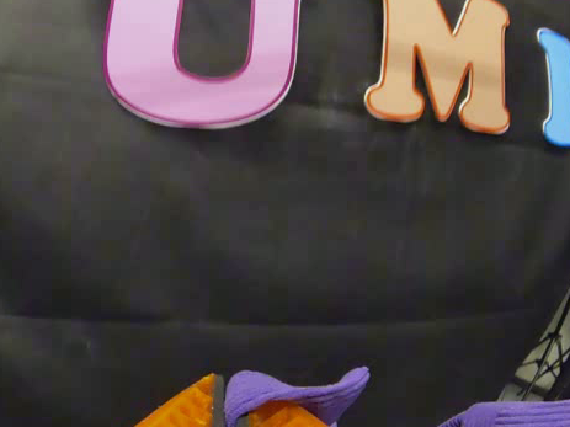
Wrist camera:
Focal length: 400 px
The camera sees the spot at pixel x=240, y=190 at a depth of forty-eight centimetres.
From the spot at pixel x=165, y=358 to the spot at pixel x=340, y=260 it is twenty-nine centimetres.
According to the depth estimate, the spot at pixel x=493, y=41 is fifty-five centimetres from the camera.
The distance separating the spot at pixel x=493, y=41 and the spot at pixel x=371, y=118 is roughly thirty-one centimetres.
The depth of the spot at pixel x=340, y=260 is fifty-four centimetres.
